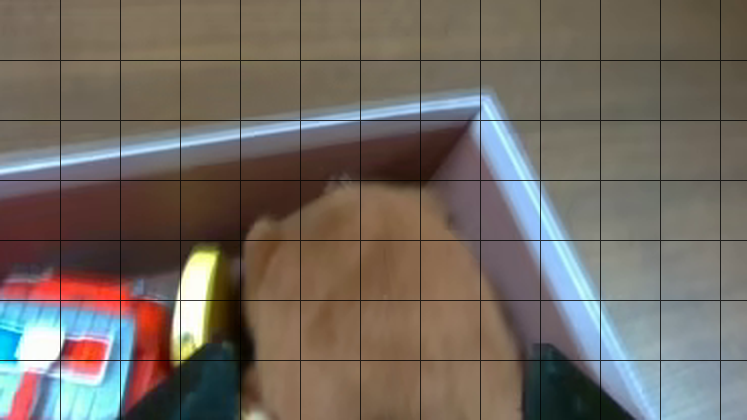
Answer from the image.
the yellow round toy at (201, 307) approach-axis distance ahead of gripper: 82 millimetres
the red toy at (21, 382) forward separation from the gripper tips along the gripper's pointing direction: 41 millimetres
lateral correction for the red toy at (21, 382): left
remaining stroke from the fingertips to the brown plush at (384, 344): 60 millimetres
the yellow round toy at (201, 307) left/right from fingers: left: 54 millimetres
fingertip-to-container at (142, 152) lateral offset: left: 64 millimetres
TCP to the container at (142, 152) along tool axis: 83 millimetres
